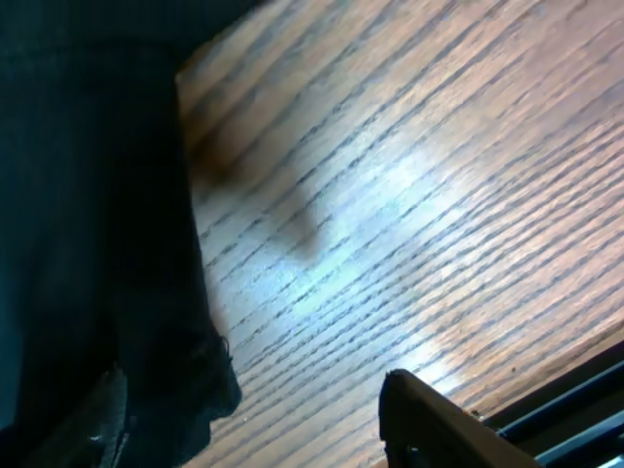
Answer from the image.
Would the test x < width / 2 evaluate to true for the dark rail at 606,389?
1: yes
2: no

2

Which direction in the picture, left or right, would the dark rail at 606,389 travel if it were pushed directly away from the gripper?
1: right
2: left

1

